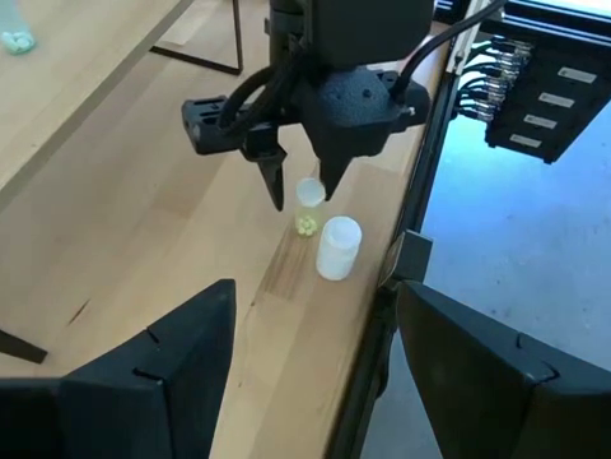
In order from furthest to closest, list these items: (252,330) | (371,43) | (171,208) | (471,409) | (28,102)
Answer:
1. (171,208)
2. (252,330)
3. (28,102)
4. (371,43)
5. (471,409)

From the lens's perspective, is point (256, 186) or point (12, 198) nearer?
point (12, 198)

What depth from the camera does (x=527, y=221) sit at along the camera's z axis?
4.730ft

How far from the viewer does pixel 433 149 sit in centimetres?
47.4

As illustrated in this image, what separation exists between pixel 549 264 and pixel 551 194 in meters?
0.295

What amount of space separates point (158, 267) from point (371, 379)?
0.695 feet

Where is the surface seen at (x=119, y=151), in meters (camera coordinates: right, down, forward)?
(-0.207, -0.087, 0.442)

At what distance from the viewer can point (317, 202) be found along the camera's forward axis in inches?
13.88

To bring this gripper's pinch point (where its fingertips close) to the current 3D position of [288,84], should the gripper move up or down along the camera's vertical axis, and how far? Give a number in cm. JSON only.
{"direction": "up", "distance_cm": 11.2}

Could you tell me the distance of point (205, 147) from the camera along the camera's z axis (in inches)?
10.38

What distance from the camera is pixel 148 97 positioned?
49.0 centimetres

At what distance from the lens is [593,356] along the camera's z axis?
1.202 meters

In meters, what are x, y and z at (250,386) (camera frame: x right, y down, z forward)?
(-0.045, 0.126, 0.327)

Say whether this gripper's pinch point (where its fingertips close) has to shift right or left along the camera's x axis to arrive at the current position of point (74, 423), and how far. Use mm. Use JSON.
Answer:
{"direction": "left", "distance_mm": 25}

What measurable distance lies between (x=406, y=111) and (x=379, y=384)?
215mm

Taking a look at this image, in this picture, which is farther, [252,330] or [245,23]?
[245,23]

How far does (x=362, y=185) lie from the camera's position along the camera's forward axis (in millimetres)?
442

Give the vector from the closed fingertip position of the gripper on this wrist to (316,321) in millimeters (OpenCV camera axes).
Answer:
(6, 60, 250)

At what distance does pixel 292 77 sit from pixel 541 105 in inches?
20.75

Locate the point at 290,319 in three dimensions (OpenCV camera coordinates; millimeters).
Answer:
(-13, 78, 359)

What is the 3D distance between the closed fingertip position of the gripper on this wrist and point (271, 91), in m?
0.194

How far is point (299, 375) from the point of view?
335 mm

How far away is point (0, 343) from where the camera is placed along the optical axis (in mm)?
270

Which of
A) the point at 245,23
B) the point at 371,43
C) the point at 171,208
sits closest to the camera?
the point at 371,43

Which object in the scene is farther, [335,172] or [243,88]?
[335,172]

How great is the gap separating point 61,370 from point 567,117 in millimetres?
722

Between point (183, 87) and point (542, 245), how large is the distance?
51.40 inches
